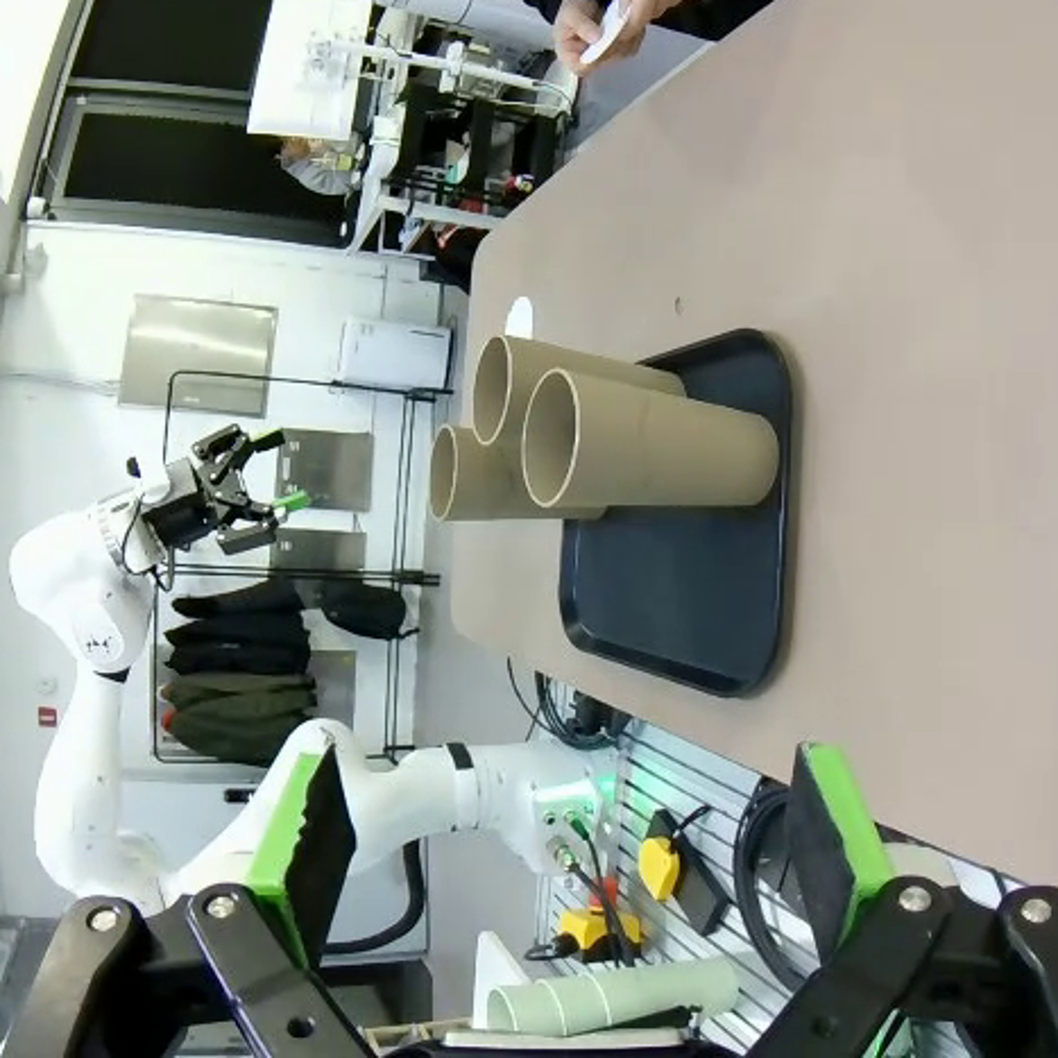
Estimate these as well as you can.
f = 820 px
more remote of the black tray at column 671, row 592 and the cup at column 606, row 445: black tray
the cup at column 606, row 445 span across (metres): 0.07
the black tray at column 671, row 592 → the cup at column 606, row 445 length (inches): 9
